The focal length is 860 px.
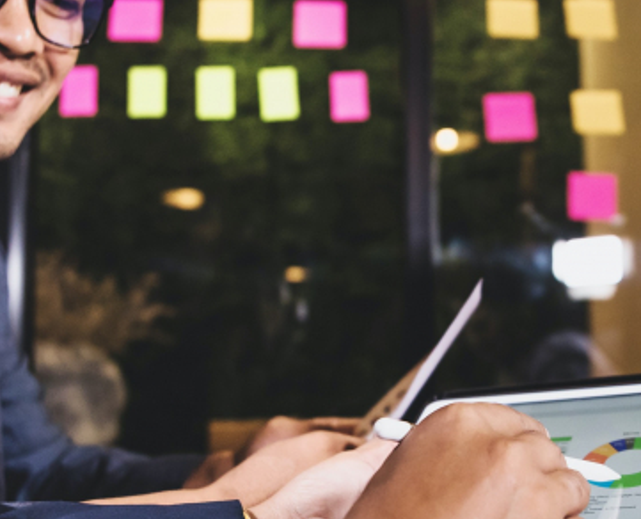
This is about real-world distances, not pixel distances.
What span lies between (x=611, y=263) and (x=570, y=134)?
0.38 m

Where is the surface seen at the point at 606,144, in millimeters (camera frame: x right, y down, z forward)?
(795, -321, 2342)

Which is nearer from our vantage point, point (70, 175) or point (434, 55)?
point (434, 55)

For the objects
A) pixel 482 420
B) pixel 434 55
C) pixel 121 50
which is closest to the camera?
pixel 482 420

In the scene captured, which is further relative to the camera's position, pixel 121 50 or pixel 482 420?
pixel 121 50

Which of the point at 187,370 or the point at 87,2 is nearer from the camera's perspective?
the point at 87,2

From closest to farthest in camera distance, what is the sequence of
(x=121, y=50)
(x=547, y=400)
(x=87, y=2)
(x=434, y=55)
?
1. (x=547, y=400)
2. (x=87, y=2)
3. (x=434, y=55)
4. (x=121, y=50)

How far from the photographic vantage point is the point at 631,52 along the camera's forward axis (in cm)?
232

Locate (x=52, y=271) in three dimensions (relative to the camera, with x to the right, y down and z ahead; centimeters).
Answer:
(-81, 5, 289)

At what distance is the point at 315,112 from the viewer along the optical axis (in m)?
2.82

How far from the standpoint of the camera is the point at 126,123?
3082 mm

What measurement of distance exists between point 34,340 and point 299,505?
188 centimetres

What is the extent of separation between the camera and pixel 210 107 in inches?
99.6

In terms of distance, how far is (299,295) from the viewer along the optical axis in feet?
9.58

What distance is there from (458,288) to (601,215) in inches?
17.5

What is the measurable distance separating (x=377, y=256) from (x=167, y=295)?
2.40ft

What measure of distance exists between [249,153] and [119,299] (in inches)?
25.9

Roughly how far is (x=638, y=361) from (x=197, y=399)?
4.83ft

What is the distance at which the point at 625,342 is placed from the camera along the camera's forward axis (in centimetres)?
233

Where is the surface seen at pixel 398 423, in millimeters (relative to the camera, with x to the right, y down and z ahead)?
(73, 153, 791)

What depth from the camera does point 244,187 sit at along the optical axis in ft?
10.1

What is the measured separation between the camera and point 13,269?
2434 mm

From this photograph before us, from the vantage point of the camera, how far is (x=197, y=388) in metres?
2.99
